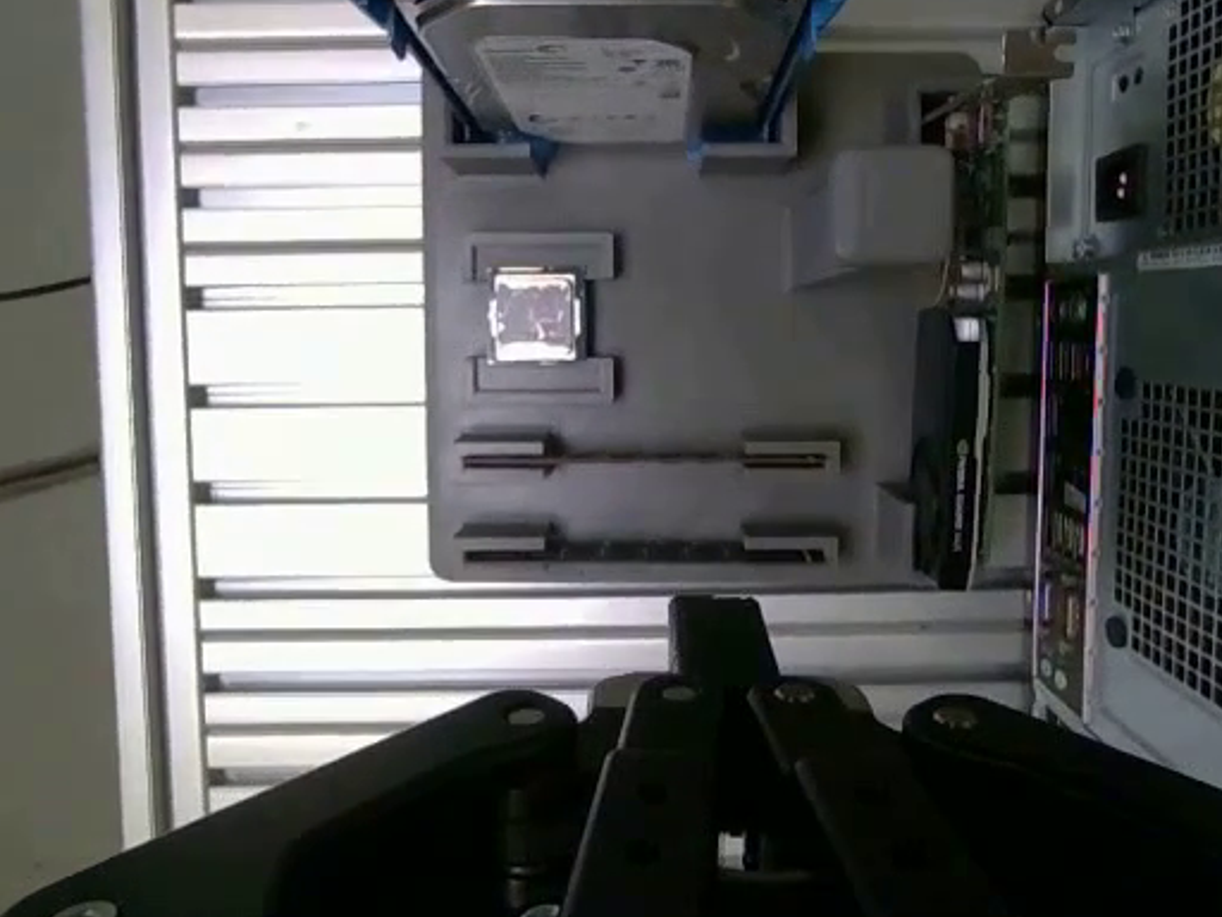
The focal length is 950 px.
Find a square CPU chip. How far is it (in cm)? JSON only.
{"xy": [535, 306], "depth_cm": 35.3}
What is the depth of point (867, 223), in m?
0.229
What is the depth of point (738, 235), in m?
0.362
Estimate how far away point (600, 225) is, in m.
0.362
